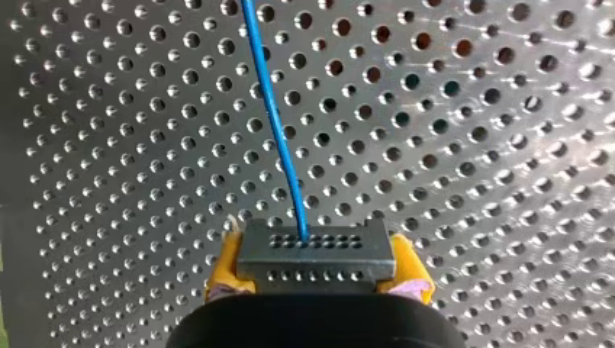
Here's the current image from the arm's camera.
Which sits in front relative to the camera, the spot at pixel (282,36) or the dark grey connector located at (315,251)?
the dark grey connector located at (315,251)
I'd like the distance from the camera to the spot at pixel (325,74).
0.233 m
Which is further into the scene, the spot at pixel (448,16) or the spot at pixel (463,247)?
the spot at pixel (463,247)
